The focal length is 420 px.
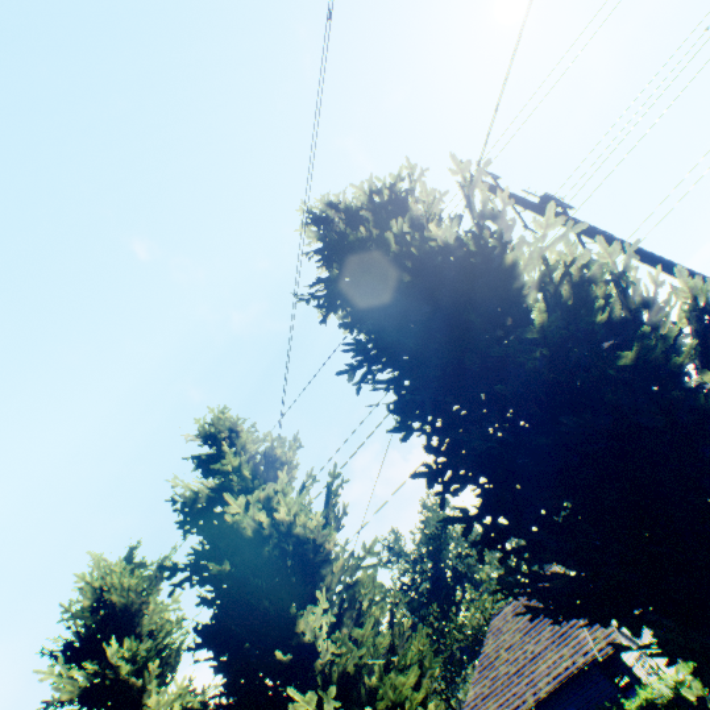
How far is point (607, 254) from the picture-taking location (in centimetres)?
499

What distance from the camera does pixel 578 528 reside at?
4.37 metres

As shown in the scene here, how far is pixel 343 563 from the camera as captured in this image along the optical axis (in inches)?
296

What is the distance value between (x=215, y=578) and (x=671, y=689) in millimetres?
20167

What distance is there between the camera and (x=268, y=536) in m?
6.97

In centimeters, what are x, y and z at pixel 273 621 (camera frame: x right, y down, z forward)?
(-131, 421, 665)

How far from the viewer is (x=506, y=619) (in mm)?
27156

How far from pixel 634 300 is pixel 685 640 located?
363cm

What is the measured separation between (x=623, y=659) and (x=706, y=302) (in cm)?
2381

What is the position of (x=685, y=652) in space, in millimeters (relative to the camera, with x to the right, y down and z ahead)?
(1859, 1679, 2504)

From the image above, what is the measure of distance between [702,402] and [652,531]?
4.18ft

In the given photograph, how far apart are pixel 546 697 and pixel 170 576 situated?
22.8 meters

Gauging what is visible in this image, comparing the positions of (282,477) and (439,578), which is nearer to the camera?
(282,477)

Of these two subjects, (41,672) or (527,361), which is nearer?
(527,361)

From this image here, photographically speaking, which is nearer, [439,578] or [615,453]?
[615,453]

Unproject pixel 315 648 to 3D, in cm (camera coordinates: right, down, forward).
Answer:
(-63, 456, 657)

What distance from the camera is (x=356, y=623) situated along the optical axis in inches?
259

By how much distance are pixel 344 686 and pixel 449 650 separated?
255 ft

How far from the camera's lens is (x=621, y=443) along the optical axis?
12.4ft

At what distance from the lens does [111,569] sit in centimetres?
1099

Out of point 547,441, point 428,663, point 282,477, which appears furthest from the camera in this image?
point 282,477

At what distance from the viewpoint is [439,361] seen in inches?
243

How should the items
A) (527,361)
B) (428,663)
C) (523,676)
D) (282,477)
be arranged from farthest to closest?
(523,676) > (282,477) > (428,663) > (527,361)
